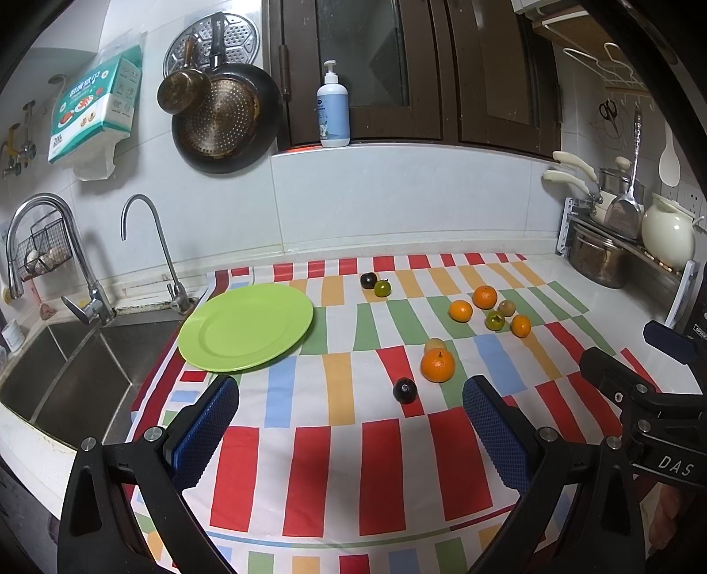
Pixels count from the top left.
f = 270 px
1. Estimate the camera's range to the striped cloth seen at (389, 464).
20.7 centimeters
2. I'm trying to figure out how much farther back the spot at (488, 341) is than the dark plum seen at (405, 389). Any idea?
7.5 centimeters
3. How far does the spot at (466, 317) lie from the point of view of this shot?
37.6 centimeters
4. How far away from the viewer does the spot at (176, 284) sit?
46.5 centimeters
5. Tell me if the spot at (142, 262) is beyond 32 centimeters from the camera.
Yep
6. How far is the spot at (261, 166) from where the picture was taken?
47.1 centimeters
